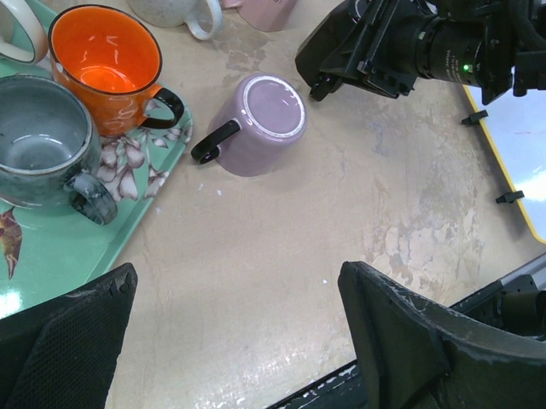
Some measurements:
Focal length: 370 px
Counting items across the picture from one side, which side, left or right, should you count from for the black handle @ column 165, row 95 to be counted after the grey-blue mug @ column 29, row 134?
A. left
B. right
A
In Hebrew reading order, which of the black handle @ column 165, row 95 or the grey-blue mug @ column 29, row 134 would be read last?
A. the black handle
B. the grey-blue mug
B
